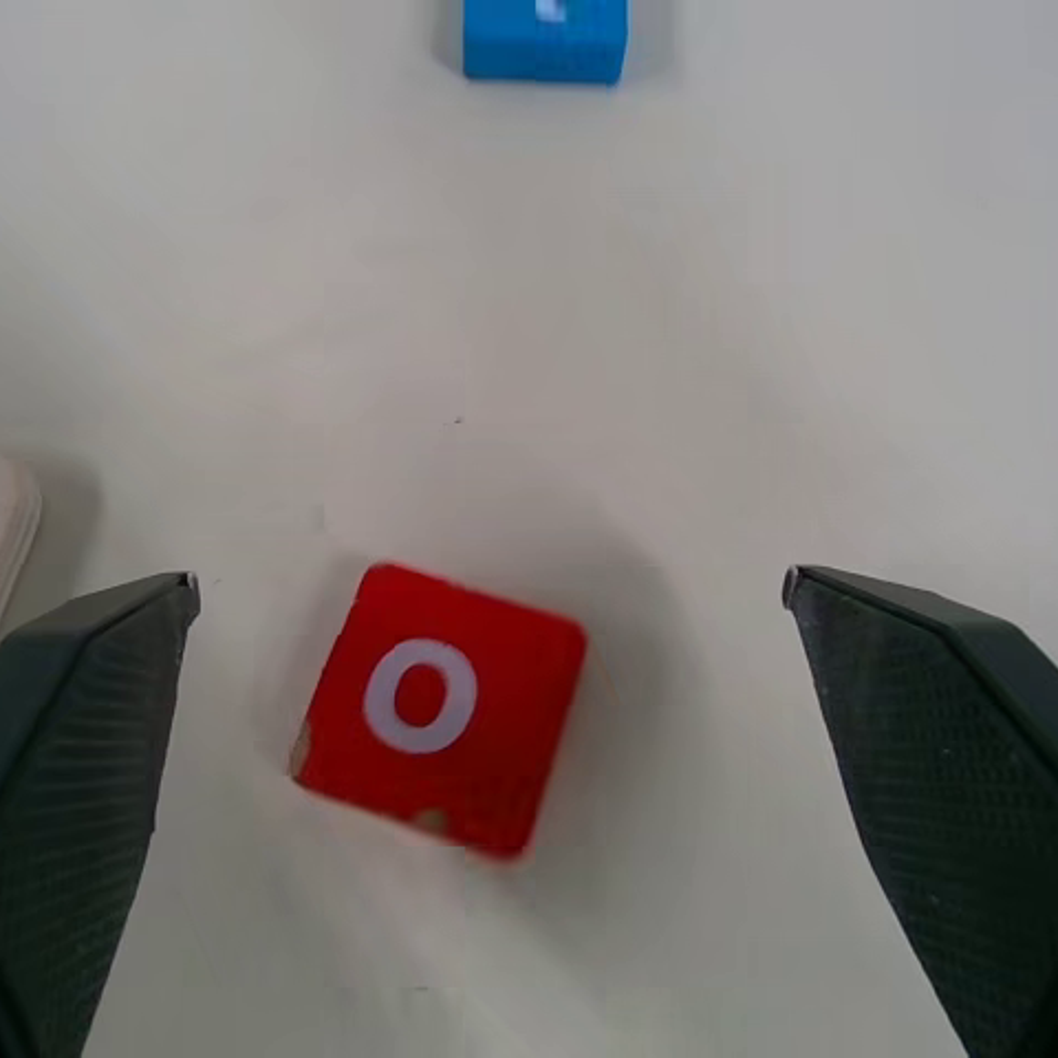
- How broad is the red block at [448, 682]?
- 3.3 centimetres
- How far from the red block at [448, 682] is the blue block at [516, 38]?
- 12.7 centimetres
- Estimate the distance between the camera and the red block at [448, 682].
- 11.7 centimetres
